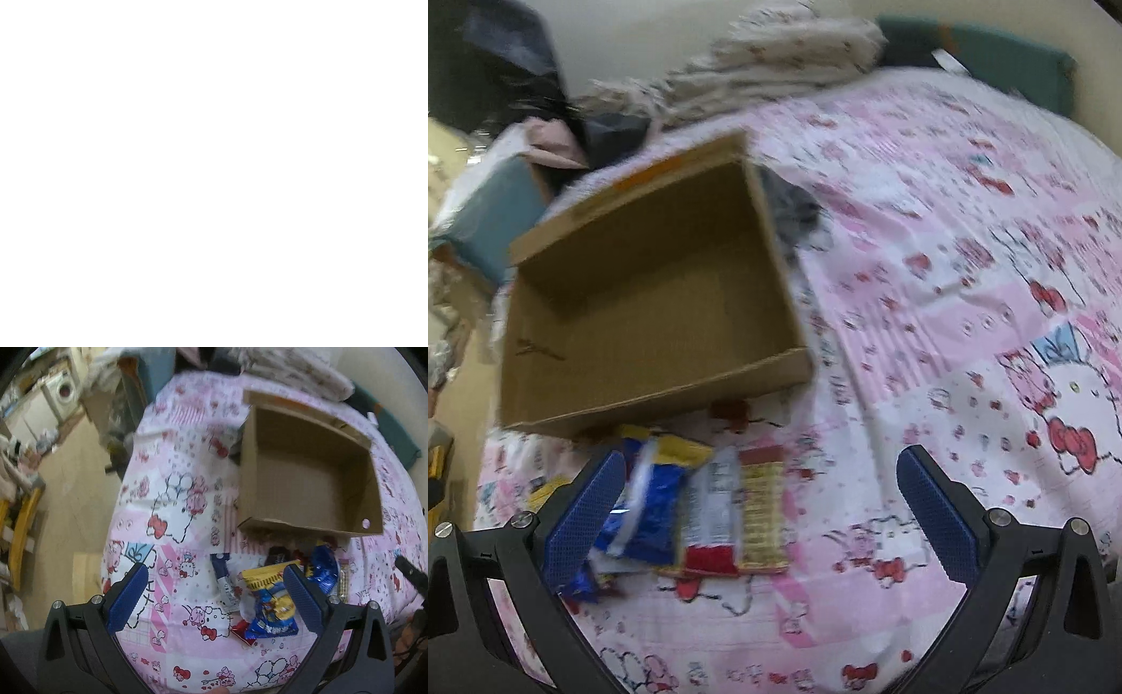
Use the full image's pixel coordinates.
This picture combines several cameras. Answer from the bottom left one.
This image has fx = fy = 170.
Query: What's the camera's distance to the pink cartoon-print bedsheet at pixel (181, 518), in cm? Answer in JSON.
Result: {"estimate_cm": 26.2}
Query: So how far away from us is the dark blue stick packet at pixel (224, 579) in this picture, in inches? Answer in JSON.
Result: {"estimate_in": 8.4}
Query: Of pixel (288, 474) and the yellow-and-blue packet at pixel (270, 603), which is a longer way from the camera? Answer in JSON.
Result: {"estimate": "pixel (288, 474)"}
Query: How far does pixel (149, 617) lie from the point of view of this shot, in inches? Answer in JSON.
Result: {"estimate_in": 7.6}
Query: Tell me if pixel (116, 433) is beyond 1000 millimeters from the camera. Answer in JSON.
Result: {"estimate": false}
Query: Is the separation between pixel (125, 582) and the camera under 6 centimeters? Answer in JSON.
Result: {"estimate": false}
